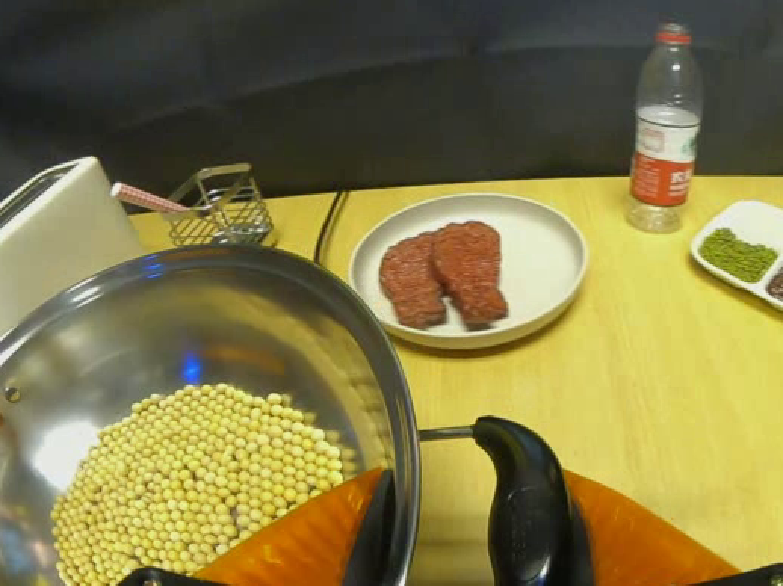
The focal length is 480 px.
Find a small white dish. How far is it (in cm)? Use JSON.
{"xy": [544, 245], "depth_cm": 43.7}
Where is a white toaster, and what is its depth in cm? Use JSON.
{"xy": [53, 233], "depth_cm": 30.6}
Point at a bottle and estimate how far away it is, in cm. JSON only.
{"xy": [671, 79], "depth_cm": 35.9}
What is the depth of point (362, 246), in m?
0.425
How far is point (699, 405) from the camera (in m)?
0.286
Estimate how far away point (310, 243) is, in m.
0.482
